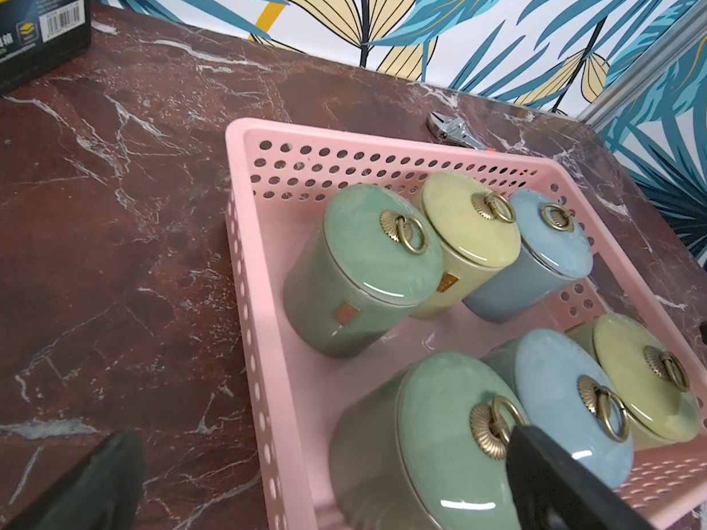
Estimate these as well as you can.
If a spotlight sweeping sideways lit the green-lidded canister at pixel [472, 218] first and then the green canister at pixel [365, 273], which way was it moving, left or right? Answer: left
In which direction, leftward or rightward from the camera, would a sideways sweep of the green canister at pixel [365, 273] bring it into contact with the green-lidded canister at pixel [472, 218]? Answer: rightward
